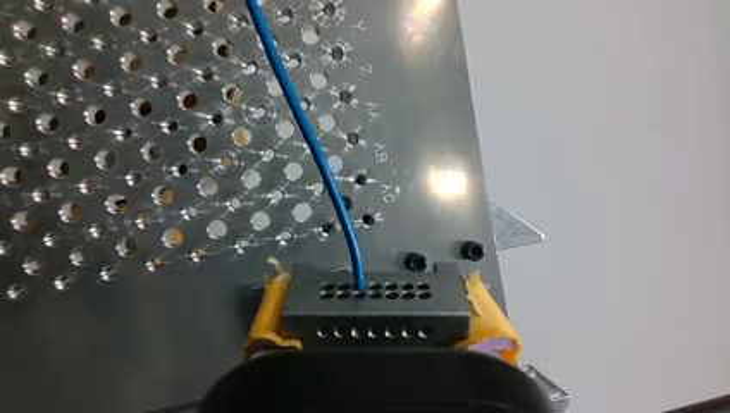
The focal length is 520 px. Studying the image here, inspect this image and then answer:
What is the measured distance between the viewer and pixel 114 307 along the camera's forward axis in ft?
0.776

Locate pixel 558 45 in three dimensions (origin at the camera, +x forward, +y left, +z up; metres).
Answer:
(0.282, -0.104, 0.095)

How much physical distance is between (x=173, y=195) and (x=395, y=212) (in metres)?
0.104

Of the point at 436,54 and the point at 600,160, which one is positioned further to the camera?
the point at 600,160

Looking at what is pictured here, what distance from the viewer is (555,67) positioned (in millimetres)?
283

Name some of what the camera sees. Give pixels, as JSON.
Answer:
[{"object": "blue cable", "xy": [307, 129]}, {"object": "black connector", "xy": [374, 305]}]

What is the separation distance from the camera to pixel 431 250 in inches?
10.09

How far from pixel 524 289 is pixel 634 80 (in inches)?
5.24

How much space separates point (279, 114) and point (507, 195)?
0.131 metres

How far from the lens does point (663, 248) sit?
0.310m

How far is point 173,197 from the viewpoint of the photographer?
0.778 ft

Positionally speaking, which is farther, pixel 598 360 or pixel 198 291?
pixel 598 360

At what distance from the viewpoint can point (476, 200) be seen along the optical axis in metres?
0.258

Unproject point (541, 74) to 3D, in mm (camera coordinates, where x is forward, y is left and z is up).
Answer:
(282, -94, 79)

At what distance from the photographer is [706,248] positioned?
0.315 metres

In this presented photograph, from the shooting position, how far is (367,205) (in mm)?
250

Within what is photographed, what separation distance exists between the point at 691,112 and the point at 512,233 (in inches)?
5.19

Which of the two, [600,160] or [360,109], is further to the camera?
[600,160]
